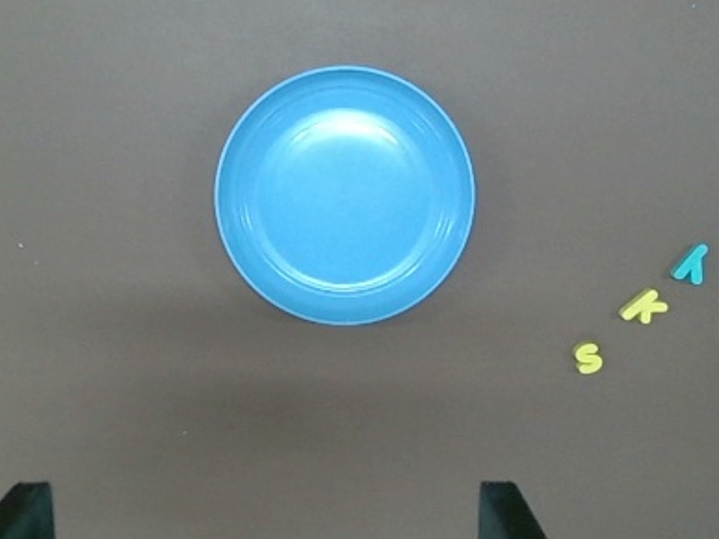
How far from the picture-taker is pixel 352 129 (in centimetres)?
55.4

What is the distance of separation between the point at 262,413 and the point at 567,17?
1.303ft

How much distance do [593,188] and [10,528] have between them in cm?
52.9

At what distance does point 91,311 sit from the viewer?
572 mm

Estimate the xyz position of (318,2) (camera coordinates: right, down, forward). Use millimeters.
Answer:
(-32, -206, 543)

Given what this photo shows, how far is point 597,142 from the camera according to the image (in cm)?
57.5

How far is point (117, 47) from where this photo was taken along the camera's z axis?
53.8 cm

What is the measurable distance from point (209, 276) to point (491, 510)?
0.45 metres

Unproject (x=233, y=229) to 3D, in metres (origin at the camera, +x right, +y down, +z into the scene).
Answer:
(-0.097, -0.031, 0.547)

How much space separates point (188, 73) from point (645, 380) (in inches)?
17.52

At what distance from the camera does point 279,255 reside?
565mm

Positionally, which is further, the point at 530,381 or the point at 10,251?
the point at 530,381

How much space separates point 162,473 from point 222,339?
0.411 feet

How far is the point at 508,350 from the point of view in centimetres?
60.0

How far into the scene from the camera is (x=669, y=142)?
0.58 meters

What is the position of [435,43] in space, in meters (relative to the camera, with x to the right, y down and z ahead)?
(0.059, -0.175, 0.554)

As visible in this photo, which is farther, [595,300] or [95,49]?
[595,300]

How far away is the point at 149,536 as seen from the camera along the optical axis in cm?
60.8

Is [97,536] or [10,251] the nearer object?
[10,251]

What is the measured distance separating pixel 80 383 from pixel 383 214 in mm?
282

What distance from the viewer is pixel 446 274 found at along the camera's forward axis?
55.8cm
